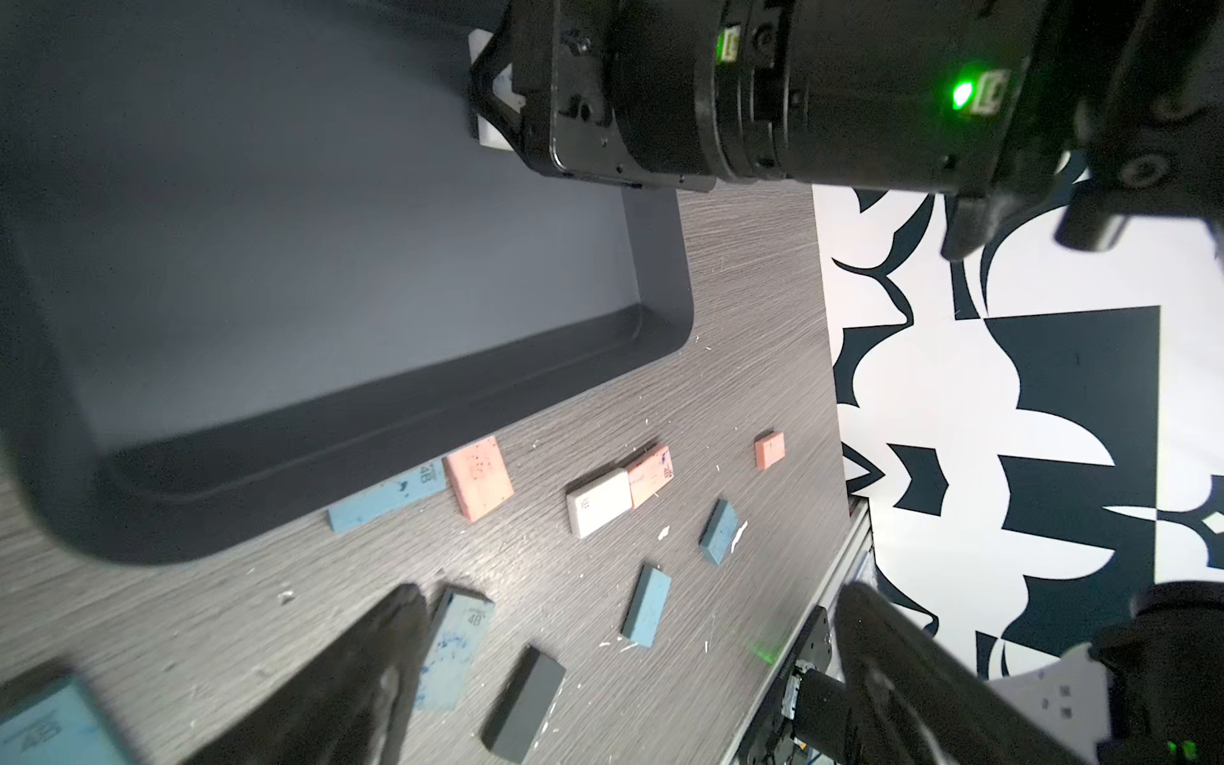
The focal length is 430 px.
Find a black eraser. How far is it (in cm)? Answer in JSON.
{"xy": [512, 726], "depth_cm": 21.8}
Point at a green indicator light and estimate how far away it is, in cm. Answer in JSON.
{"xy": [962, 94], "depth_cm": 7.9}
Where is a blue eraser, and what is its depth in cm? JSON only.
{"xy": [648, 604], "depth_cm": 29.6}
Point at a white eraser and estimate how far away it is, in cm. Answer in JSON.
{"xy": [601, 500], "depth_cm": 26.7}
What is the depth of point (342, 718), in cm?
7.0
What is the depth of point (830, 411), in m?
0.589
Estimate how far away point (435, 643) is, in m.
0.192
